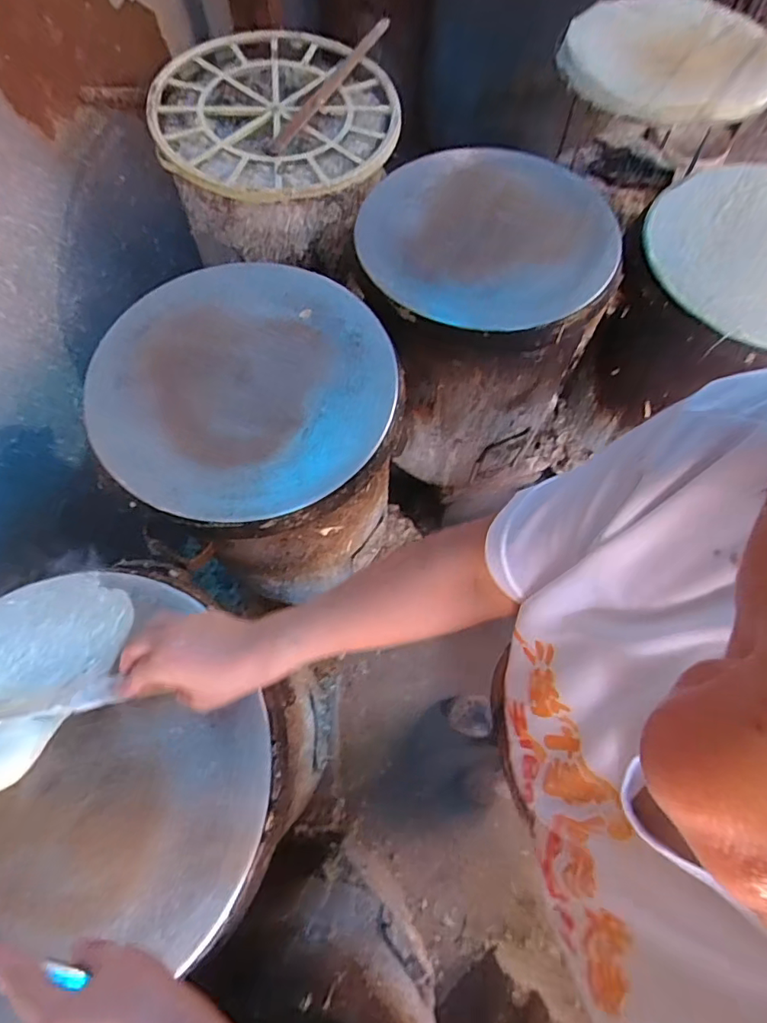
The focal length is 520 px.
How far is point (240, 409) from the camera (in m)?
0.610
